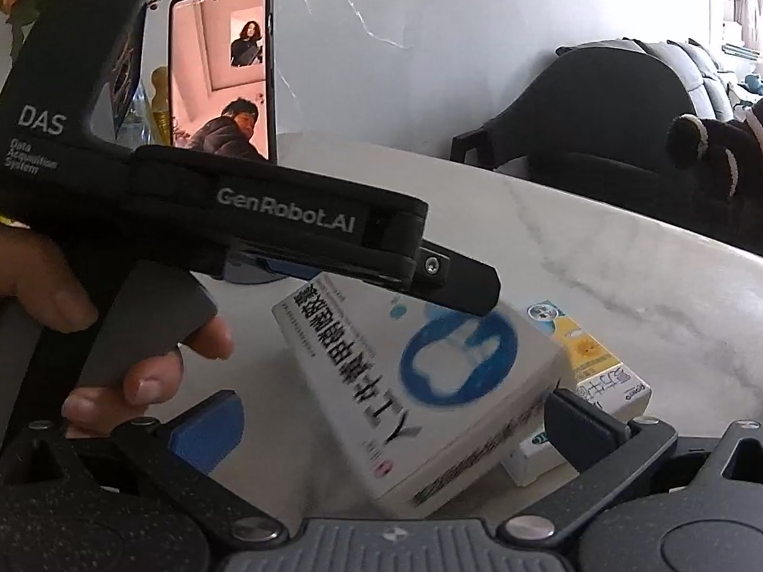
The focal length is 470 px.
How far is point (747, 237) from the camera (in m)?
0.632
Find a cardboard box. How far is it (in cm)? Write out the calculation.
Position in the image: (426, 392)
Edges: (329, 424), (509, 307)
Span in the image = √((509 − 329)² + (424 − 307)²) = 215 px
Real span ≈ 7.9 cm
Distance = focal length × real span ÷ span in the image = 470 × 7.9 ÷ 215 = 17.3 cm
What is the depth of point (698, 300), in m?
0.253
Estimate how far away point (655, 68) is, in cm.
78.9
